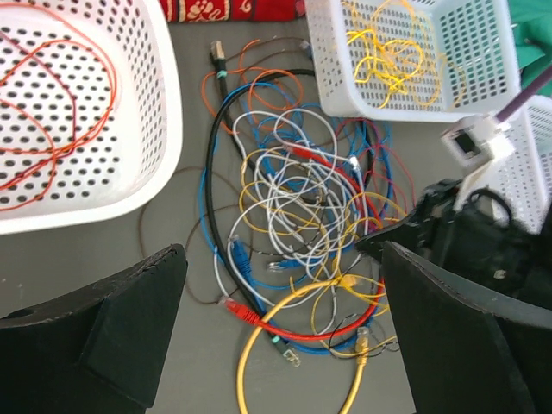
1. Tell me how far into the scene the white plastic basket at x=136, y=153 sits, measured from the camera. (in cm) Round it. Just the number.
33
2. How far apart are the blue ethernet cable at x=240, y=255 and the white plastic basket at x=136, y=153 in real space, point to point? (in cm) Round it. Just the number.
15
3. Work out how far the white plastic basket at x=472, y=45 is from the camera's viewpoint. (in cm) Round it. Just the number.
55
